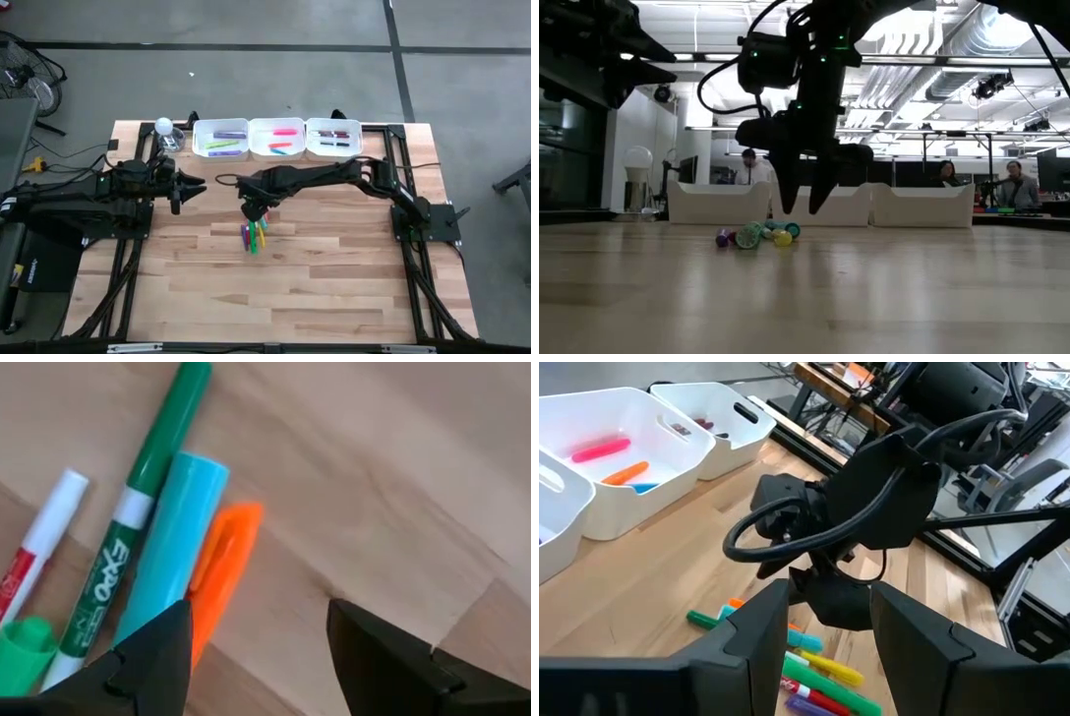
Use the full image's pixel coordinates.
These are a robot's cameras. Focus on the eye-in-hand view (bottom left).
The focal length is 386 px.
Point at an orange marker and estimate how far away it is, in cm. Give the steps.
Location: (220, 578)
Edges: (194, 574), (234, 590)
Apparent size = √((234 - 194)² + (590 - 574)²) = 43 px
True size ≈ 1.4 cm
Depth = focal length · true size / apparent size = 386 · 1.4 / 43 = 12.6 cm
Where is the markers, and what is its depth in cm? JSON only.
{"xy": [178, 522], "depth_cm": 12.0}
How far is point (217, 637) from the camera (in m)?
0.137
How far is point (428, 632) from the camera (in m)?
0.136
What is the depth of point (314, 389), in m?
0.128
